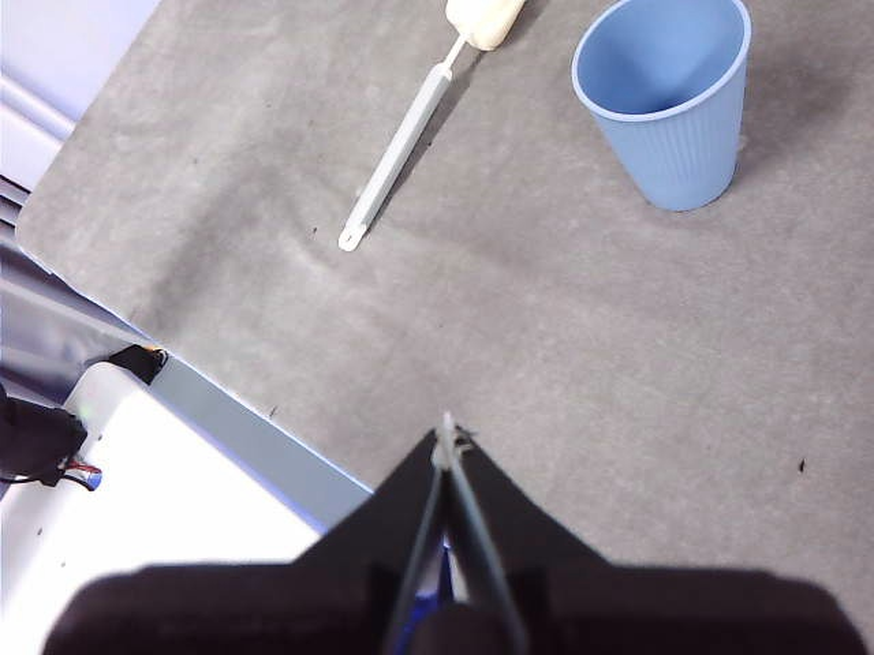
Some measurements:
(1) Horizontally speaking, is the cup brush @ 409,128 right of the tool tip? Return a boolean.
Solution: False
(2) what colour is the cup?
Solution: Light blue
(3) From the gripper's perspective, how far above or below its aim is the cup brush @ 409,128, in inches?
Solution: Up by 1.6 in.
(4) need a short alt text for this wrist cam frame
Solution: Gripper above a grey surface with a cup and a long-handled tool
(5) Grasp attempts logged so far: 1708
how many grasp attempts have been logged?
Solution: 1708 grasp attempts have been logged so far.
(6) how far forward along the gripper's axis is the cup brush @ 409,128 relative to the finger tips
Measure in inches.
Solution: 16.1 in.
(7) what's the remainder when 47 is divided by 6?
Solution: The remainder is 5.
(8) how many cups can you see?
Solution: There is one cup.
